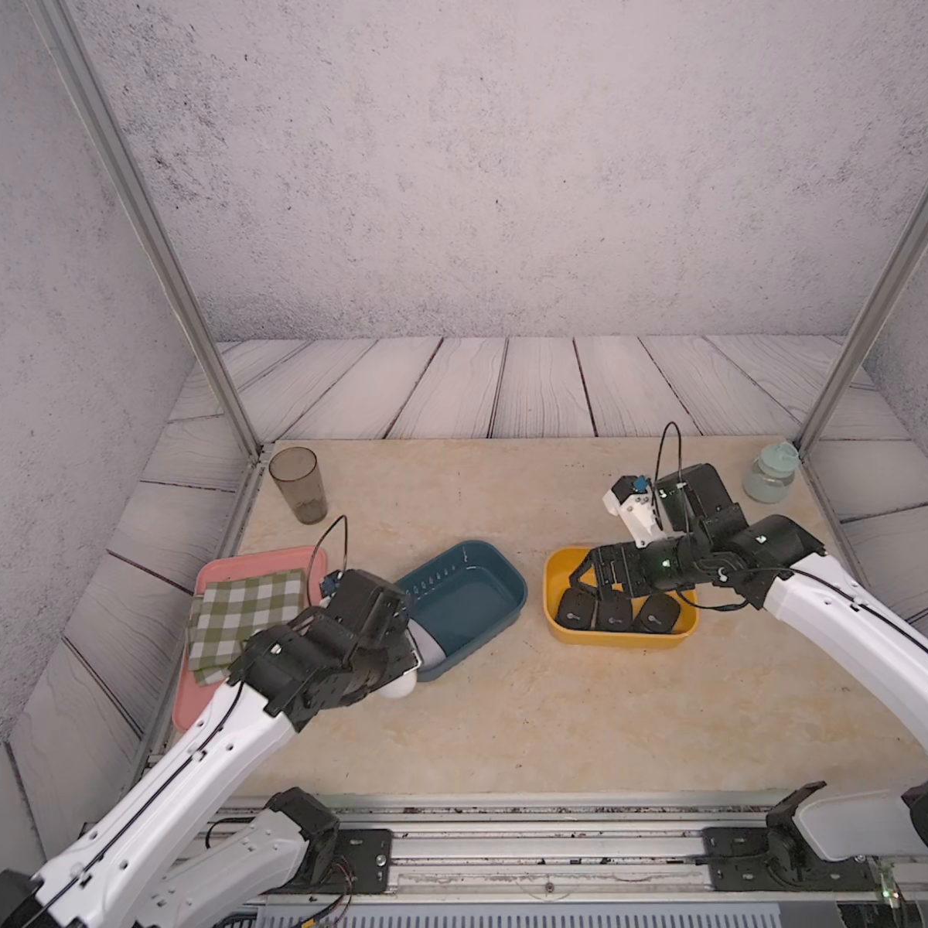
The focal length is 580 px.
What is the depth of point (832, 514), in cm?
117.7
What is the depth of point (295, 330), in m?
1.072
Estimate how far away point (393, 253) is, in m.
0.964
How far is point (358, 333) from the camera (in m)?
1.079
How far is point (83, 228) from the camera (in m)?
0.780
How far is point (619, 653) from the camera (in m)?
0.937
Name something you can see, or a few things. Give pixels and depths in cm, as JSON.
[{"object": "pale green glass jar", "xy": [766, 481], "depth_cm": 109.1}, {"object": "brown translucent cup", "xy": [295, 470], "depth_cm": 102.0}]
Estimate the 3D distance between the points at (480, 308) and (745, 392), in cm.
56.4
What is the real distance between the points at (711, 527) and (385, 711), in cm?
56.6
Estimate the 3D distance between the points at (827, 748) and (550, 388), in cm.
76.0
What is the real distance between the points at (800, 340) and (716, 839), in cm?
85.2
